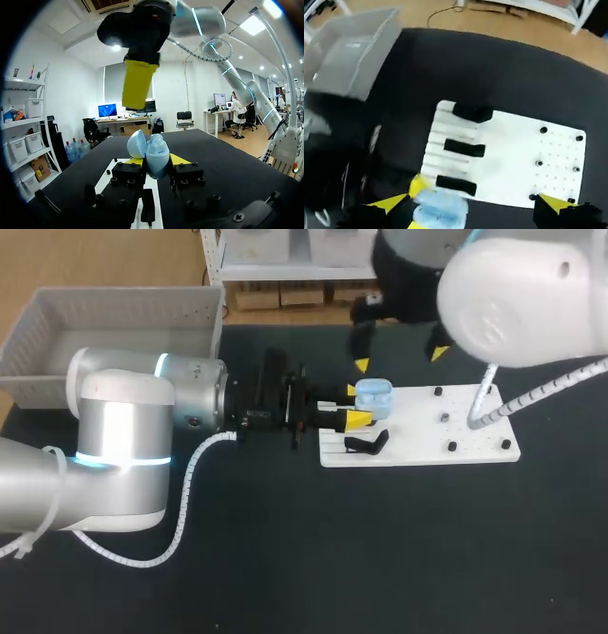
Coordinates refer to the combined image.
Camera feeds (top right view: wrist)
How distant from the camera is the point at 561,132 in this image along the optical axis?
0.274 metres

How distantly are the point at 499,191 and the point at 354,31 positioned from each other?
0.596m

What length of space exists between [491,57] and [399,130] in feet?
0.790

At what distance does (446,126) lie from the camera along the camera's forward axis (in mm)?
305

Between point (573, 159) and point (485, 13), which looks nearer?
point (573, 159)

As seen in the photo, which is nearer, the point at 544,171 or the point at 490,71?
the point at 544,171

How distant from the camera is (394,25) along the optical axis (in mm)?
371

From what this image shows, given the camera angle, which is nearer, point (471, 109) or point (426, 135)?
point (471, 109)

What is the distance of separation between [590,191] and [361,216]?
36.4cm

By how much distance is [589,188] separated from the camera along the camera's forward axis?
0.234 meters

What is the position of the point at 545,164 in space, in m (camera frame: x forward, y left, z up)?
(0.260, -0.154, -0.085)

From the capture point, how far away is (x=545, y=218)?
7.5 cm

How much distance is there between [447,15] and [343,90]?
1.392 meters

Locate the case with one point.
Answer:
(442, 213)

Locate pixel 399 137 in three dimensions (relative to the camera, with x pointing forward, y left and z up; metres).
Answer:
(0.320, 0.111, -0.042)

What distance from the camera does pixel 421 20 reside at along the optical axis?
1.484 m

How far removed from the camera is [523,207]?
24.7cm

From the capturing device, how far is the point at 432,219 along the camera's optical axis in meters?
0.134
